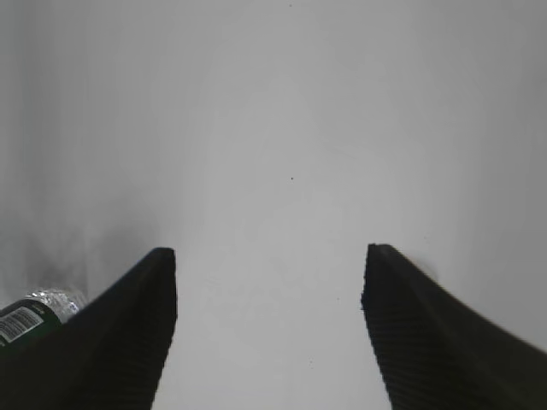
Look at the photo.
on the wrist cam picture how far up or down is the bottle located at (52, 302) from where the fingers aim
A rough figure will do. Don't use digits.

one hundred forty-nine millimetres down

